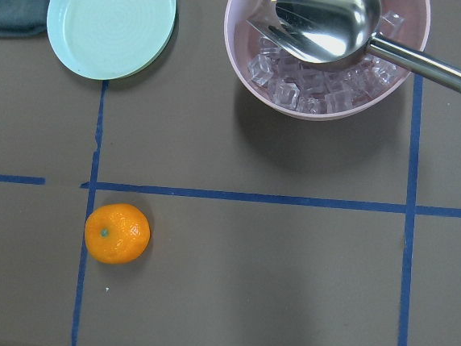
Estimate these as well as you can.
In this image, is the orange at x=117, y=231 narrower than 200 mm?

yes

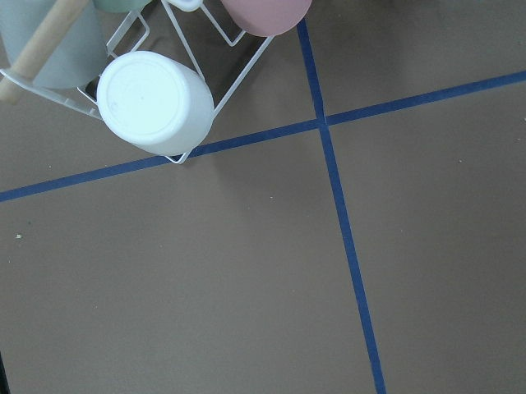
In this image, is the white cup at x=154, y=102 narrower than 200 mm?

yes

